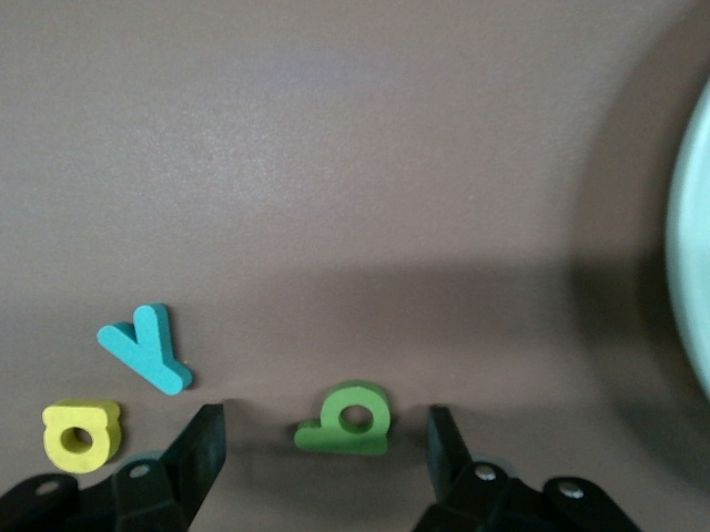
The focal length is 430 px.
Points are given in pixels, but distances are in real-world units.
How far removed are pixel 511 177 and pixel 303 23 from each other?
87 mm

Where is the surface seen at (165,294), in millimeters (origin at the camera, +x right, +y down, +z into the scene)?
(-69, 10, 154)

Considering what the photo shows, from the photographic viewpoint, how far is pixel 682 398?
0.475 ft

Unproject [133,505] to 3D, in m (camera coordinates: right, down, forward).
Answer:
(-0.051, 0.054, 0.096)

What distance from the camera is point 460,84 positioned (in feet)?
0.466

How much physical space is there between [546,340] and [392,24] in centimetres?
11.9

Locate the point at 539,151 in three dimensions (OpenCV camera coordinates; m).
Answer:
(0.060, -0.039, 0.142)

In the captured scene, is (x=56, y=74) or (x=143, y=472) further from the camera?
(x=56, y=74)

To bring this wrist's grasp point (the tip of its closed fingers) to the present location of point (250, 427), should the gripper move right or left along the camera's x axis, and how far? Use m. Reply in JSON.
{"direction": "left", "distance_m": 0.029}

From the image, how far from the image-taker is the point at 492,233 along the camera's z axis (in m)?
0.145

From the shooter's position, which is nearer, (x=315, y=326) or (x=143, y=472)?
(x=143, y=472)

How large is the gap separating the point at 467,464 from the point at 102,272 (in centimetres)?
13.9

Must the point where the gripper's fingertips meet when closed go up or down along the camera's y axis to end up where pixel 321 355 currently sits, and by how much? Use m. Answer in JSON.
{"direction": "up", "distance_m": 0.029}

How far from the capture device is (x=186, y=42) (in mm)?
146

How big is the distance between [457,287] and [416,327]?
20 millimetres

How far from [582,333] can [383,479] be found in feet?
0.288

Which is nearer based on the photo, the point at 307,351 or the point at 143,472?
the point at 143,472

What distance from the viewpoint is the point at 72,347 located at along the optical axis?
0.520 feet

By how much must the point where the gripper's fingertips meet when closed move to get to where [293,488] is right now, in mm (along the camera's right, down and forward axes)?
(-13, 22, -5)

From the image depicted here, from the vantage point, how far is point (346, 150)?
0.146 meters

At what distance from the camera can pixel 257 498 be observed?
0.160 m

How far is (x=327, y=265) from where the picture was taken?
15.0 centimetres

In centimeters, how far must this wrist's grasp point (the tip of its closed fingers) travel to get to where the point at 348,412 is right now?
1.4

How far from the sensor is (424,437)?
6.05 inches

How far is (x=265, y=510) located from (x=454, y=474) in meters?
0.083
